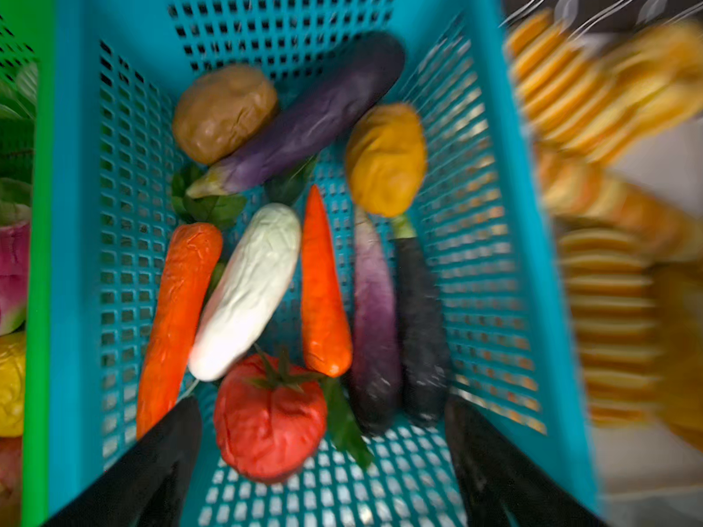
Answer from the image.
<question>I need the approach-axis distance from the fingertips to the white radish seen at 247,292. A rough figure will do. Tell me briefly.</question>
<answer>Something like 11 centimeters.</answer>
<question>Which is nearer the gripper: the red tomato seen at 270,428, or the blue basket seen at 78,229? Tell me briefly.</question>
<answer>closer: the red tomato</answer>
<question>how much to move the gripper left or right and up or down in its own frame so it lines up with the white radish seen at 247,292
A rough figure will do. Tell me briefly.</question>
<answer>Move 5 centimeters to the left and 3 centimeters down.</answer>
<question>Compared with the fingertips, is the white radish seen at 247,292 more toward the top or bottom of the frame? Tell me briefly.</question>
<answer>The white radish seen at 247,292 is closer to the top edge than the fingertips.</answer>
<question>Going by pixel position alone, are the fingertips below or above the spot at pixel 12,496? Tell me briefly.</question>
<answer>In the frame, the fingertips are above the spot at pixel 12,496.</answer>
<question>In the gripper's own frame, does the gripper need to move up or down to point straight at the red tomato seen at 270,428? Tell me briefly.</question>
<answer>Move down.</answer>
